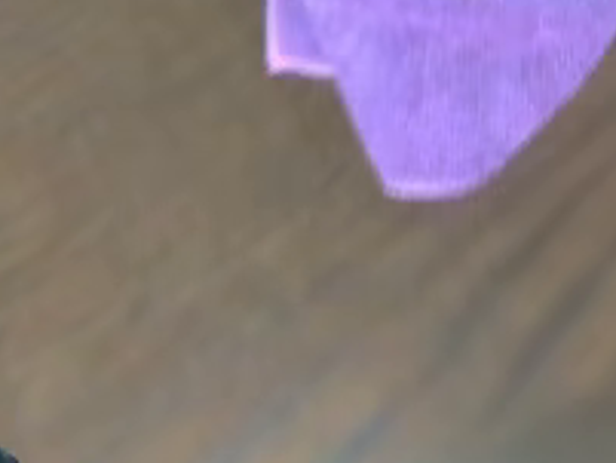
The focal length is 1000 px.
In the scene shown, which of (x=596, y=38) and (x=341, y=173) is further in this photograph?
(x=341, y=173)

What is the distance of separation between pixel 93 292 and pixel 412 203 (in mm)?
101

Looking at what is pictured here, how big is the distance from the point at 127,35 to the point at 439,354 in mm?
138

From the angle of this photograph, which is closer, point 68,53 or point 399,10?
point 399,10

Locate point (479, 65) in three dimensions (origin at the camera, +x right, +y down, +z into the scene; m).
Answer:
(0.049, -0.047, 0.278)

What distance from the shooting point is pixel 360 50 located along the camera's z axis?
0.28m

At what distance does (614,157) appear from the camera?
0.28 metres

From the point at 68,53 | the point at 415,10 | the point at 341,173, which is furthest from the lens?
the point at 68,53

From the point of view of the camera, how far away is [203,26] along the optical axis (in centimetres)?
31.4

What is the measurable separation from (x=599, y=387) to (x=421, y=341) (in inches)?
2.12

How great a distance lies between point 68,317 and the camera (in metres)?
0.32

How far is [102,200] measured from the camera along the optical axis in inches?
12.62

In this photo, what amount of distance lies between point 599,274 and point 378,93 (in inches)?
3.28

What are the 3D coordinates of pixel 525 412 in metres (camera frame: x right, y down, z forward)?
(0.064, 0.053, 0.288)

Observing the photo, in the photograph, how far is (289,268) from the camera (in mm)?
306

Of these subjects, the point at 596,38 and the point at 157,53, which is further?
the point at 157,53

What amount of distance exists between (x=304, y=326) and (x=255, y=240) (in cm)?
3.0

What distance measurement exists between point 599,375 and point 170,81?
0.16 m

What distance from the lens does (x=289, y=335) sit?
0.31 metres

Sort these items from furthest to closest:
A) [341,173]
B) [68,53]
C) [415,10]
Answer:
[68,53]
[341,173]
[415,10]

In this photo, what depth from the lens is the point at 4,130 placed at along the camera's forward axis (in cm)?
32.9

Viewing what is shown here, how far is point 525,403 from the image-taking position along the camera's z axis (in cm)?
28.8

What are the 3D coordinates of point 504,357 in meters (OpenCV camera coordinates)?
(0.058, 0.037, 0.290)
